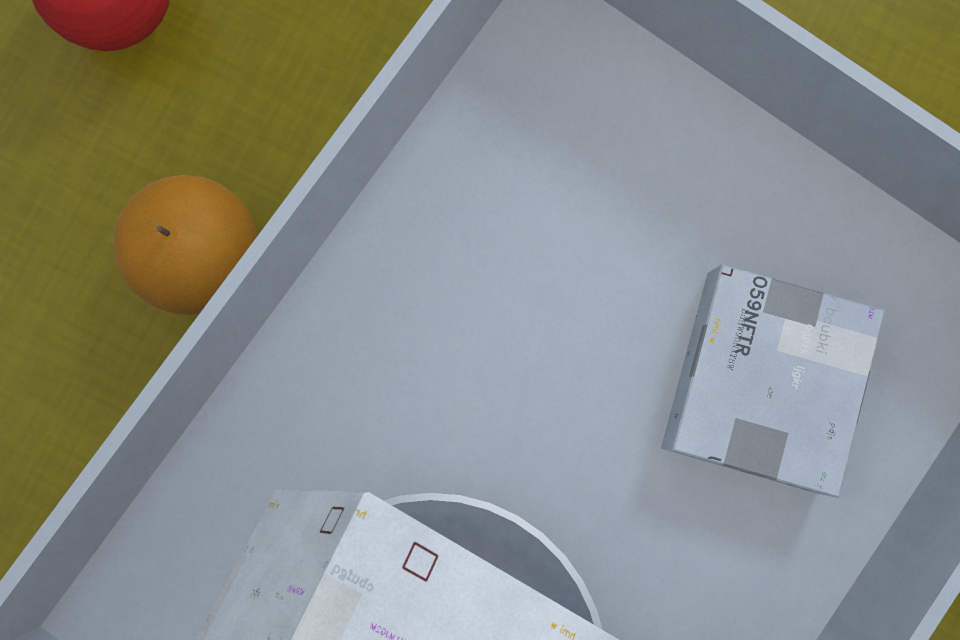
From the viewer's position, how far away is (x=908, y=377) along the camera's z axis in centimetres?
45.4

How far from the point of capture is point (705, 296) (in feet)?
1.466

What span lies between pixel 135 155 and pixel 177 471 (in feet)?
0.495

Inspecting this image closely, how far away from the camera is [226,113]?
0.469m

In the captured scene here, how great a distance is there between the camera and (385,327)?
45.6 cm

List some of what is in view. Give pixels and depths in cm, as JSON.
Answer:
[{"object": "box", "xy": [773, 380], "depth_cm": 42.5}]

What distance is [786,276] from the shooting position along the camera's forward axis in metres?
0.459

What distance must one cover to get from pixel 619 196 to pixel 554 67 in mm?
70

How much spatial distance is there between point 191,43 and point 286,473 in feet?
0.692

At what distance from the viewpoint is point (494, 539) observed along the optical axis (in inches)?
16.86

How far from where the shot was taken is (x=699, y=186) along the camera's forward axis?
46.3cm

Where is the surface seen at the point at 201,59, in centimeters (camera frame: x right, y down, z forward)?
(-13.4, -12.5, 47.2)

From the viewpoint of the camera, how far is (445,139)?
465 millimetres

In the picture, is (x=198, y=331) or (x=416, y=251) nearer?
(x=198, y=331)

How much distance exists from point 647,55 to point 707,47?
0.105 ft

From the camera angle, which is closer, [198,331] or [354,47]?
[198,331]

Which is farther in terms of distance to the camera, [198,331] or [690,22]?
[690,22]

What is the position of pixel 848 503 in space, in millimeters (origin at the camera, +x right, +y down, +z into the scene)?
(168, 84, 448)
